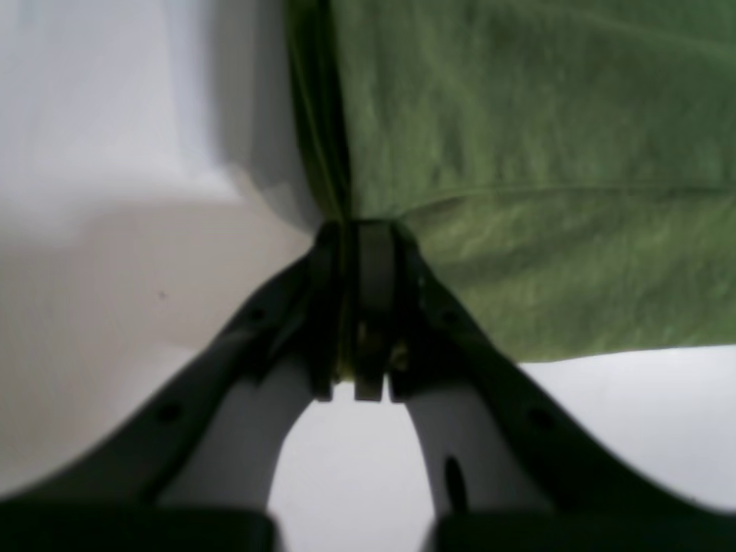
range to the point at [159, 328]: 0.117 meters
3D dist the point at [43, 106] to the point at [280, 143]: 0.060 meters
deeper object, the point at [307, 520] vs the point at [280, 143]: the point at [307, 520]
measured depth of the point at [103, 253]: 0.111 meters
